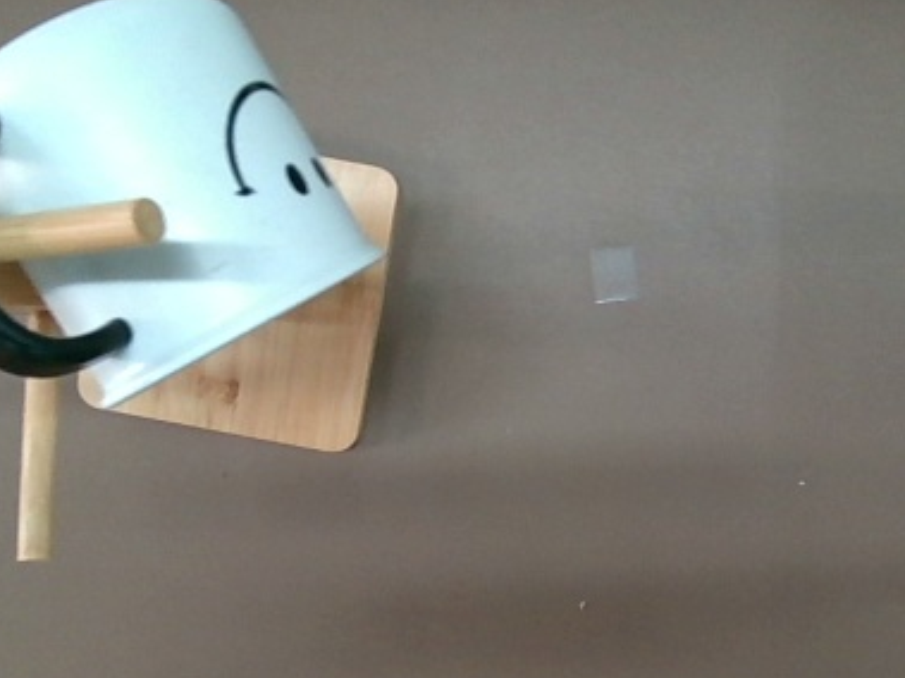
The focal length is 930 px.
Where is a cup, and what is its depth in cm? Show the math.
Location: (139, 94)
Endpoints: (11, 44), (200, 359)
Apparent size = √((200 − 11)² + (359 − 44)²) = 367 px
Real size ≈ 8.8 cm
Depth = focal length × real size / apparent size = 930 × 8.8 / 367 = 22.3 cm
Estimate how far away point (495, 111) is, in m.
0.507
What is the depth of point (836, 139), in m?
0.509
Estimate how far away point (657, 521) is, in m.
0.539
